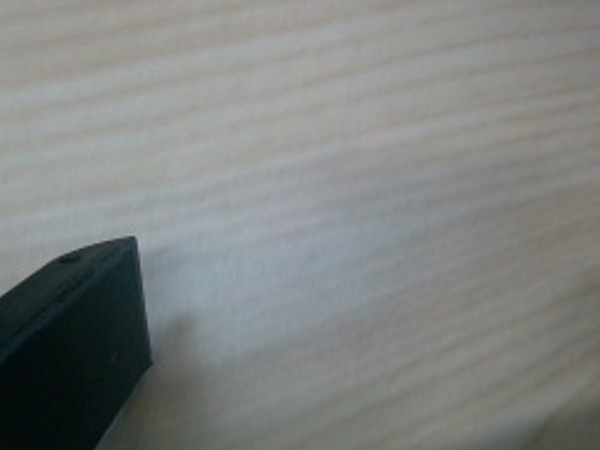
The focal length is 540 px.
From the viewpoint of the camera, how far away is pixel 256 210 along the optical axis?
11.4 centimetres

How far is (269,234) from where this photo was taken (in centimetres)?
11.1

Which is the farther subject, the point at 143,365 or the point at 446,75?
the point at 446,75

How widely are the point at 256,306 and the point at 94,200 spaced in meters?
0.04

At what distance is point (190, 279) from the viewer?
108mm

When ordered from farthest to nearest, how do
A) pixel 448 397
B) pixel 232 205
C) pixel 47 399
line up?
1. pixel 232 205
2. pixel 448 397
3. pixel 47 399

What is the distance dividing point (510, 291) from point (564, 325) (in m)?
0.01

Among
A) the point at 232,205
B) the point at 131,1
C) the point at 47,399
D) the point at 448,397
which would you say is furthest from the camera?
the point at 131,1

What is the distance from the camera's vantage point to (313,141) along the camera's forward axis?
120mm

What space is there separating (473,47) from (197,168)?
0.07 meters

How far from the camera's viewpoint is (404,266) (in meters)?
0.11

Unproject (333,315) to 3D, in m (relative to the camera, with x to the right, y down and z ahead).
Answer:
(0.007, 0.018, 0.103)

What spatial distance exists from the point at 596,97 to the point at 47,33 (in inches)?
5.29

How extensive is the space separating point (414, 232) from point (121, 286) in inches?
2.26

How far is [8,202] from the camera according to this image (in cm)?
11.9

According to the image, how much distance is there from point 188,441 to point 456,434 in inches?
1.87

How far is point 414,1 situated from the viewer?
13.8 cm

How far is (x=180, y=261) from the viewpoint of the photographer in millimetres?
110

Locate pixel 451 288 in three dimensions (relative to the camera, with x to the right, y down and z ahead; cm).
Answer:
(3.0, 1.3, 10.3)

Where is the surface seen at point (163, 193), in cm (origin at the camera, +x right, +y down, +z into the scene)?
(-2.9, -0.7, 11.7)

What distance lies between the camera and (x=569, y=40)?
12.9 cm

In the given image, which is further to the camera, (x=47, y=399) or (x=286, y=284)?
(x=286, y=284)

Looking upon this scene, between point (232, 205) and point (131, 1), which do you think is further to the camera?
point (131, 1)
